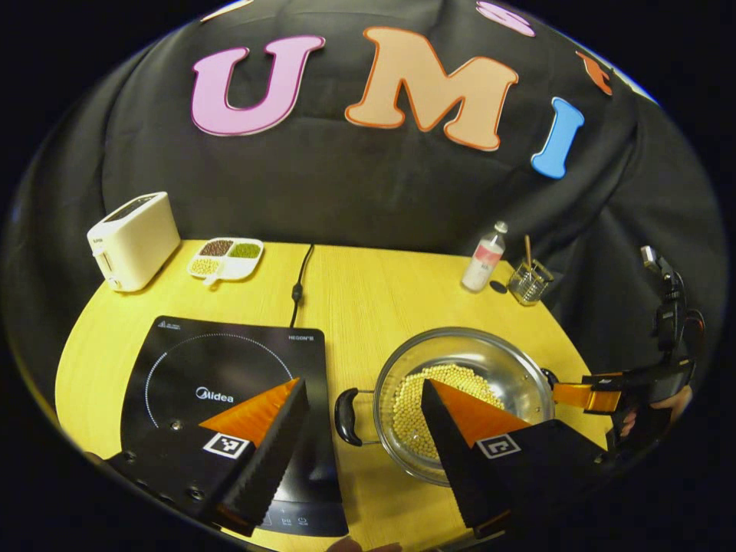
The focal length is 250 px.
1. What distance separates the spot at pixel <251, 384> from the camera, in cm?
About 23.3 cm
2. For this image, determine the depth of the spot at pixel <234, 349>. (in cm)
About 26.6 cm
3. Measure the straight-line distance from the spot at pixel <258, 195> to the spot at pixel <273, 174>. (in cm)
About 6.5 cm
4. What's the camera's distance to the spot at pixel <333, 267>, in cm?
About 53.5 cm
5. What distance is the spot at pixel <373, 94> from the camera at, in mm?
About 344 mm
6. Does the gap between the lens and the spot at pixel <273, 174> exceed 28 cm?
Yes
